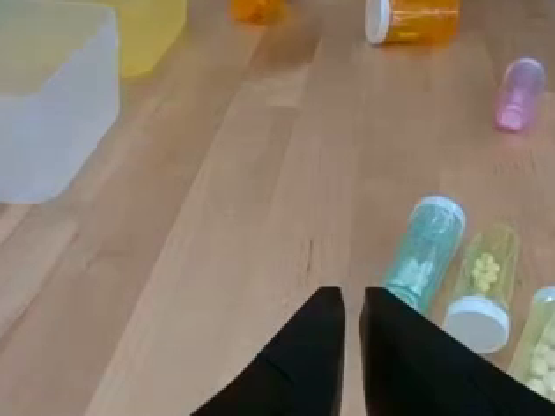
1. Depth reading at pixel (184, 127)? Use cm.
38.9 centimeters.
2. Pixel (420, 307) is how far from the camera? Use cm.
25.4 centimeters.
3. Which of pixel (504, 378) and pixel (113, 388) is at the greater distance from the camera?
Pixel (113, 388).
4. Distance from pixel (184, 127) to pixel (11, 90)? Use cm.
13.6 centimeters.
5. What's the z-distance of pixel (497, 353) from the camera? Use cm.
24.9 centimeters.
